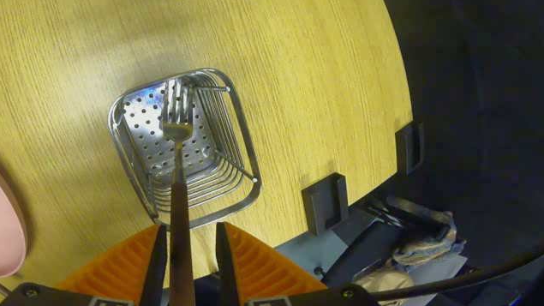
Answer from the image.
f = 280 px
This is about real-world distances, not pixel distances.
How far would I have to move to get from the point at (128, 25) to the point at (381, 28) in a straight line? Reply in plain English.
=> Taking depth into account, the point at (128, 25) and the point at (381, 28) are 350 millimetres apart.
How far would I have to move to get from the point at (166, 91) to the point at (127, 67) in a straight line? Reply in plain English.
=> Taking depth into account, the point at (166, 91) and the point at (127, 67) are 46 millimetres apart.
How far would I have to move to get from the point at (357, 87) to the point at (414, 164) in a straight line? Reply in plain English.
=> Taking depth into account, the point at (357, 87) and the point at (414, 164) are 188 millimetres apart.
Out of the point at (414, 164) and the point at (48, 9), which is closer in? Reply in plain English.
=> From the camera's viewpoint, the closer of the point at (414, 164) and the point at (48, 9) is the point at (48, 9).
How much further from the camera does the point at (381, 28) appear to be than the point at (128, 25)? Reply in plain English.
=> The difference in camera distance, the point at (381, 28) minus the point at (128, 25), is 155 millimetres.
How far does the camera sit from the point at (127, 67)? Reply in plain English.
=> The distance between the lens and the point at (127, 67) is 211 millimetres.
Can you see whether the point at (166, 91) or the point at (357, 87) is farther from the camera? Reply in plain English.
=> Between the point at (166, 91) and the point at (357, 87), the greater distance from the camera belongs to the point at (357, 87).
